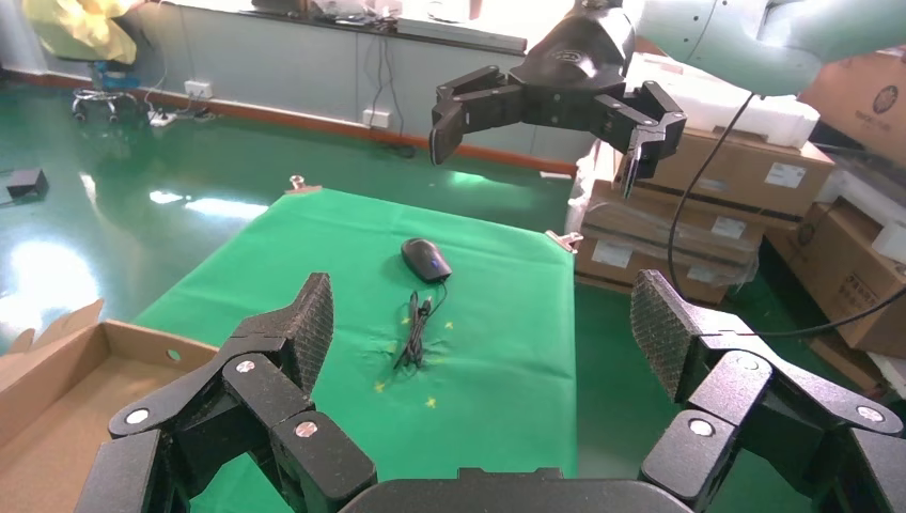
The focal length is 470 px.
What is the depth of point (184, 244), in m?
2.047
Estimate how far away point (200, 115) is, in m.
3.294
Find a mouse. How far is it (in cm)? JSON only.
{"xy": [427, 260], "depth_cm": 76.1}
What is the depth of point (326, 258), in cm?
78.7
